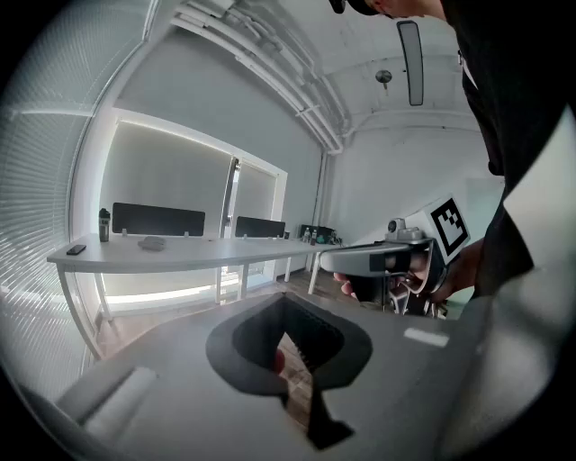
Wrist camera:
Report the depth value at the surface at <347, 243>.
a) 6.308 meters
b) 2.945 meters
b) 2.945 meters
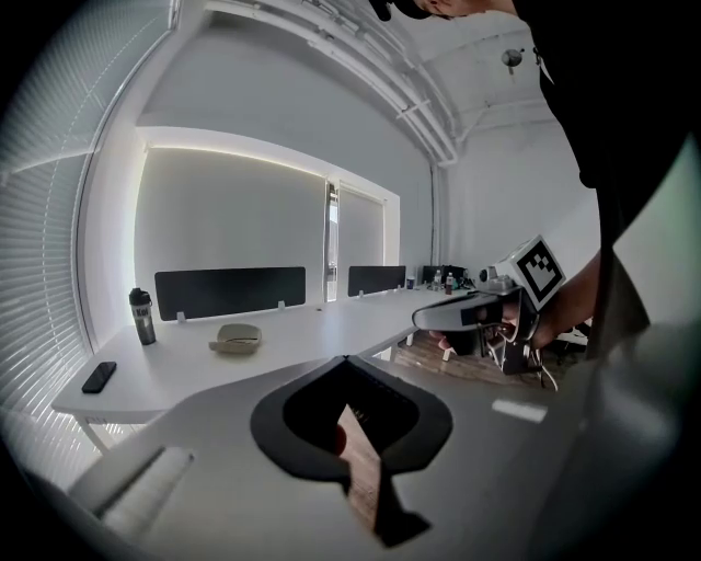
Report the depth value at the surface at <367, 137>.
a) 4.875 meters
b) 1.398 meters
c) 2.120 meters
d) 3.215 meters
b) 1.398 meters
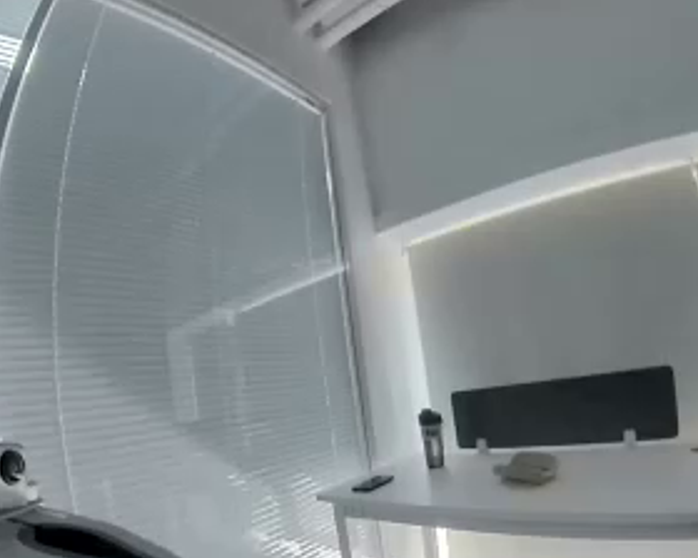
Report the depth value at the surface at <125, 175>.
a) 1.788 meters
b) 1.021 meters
b) 1.021 meters
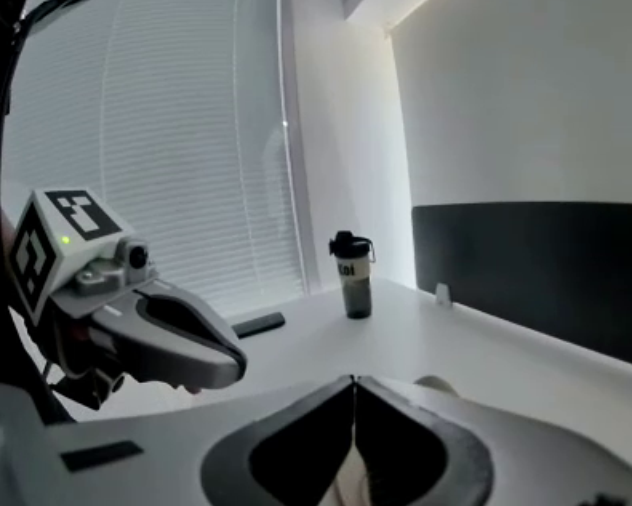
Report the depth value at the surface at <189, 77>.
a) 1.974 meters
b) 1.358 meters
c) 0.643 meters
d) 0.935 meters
c) 0.643 meters
